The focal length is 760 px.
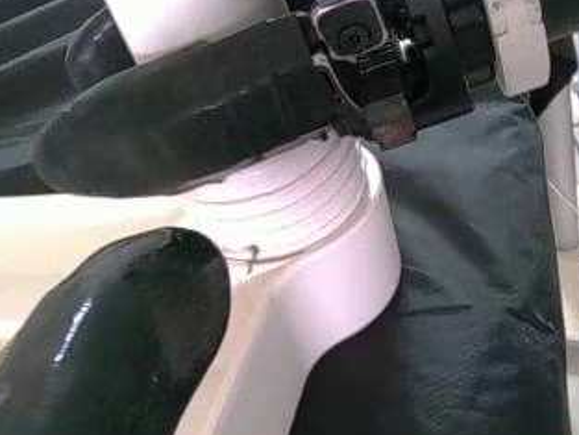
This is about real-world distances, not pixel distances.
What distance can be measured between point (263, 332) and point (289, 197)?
3.7 centimetres

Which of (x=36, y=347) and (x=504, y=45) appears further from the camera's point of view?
(x=504, y=45)

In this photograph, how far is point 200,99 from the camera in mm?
147

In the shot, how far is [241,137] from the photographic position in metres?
0.153

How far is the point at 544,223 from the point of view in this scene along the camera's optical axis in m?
0.248

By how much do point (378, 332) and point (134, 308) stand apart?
15.8cm

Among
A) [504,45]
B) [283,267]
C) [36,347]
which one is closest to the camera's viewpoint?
[36,347]

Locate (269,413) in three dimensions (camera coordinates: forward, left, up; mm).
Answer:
(203, 5, -53)

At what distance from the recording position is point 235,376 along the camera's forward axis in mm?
185

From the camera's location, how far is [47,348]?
72mm

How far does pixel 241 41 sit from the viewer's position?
14.7cm

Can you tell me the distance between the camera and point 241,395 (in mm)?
187

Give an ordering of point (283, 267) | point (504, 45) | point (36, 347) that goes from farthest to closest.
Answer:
1. point (283, 267)
2. point (504, 45)
3. point (36, 347)

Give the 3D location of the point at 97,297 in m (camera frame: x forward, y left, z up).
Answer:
(0.080, 0.020, -0.008)

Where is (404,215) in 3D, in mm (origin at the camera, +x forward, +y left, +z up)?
(269, -42, 1)

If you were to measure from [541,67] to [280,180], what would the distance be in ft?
0.258

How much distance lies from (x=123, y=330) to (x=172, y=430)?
0.049ft

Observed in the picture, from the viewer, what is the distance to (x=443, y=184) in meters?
0.278

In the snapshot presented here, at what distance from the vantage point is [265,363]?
200 mm

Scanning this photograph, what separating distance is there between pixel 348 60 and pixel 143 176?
50mm

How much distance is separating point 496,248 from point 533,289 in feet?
0.071

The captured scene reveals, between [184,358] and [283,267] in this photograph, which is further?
[283,267]
